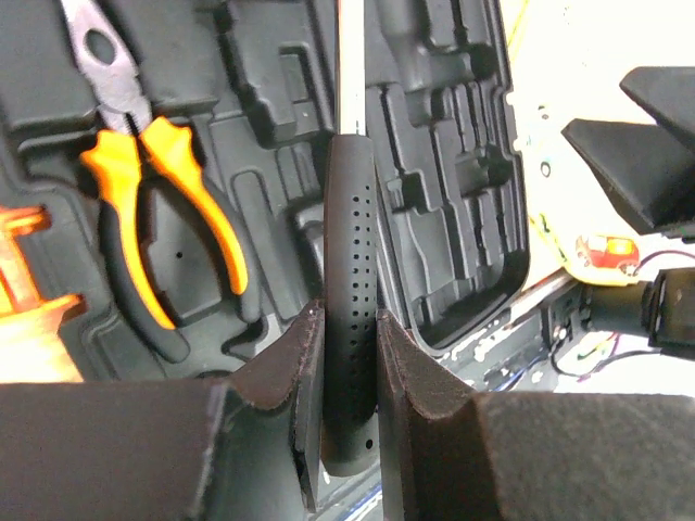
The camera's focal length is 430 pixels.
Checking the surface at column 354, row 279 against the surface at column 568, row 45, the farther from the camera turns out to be the surface at column 568, row 45.
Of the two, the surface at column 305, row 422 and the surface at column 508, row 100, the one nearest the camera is the surface at column 305, row 422.
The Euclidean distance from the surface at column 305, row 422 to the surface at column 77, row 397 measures 64 mm.
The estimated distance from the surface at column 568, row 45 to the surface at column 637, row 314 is 271 mm.
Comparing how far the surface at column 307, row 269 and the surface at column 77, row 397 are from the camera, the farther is the surface at column 307, row 269.
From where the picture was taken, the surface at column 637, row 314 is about 422 mm away.
